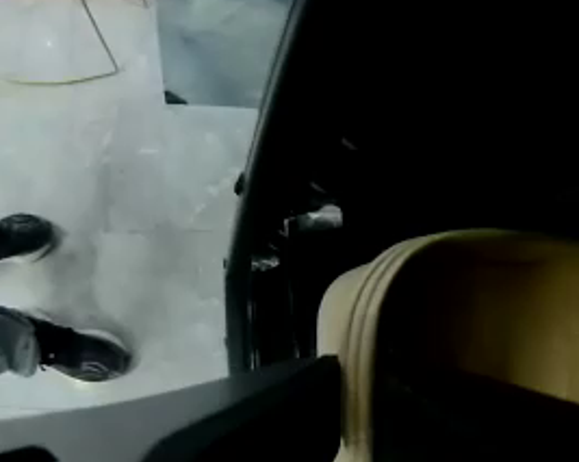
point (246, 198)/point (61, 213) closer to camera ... Point (246, 198)
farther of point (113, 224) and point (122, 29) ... Point (122, 29)
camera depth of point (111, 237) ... 77.9 centimeters
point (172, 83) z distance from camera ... 82.4 centimeters
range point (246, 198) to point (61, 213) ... 70.5 centimeters
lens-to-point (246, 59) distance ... 75.9 centimeters
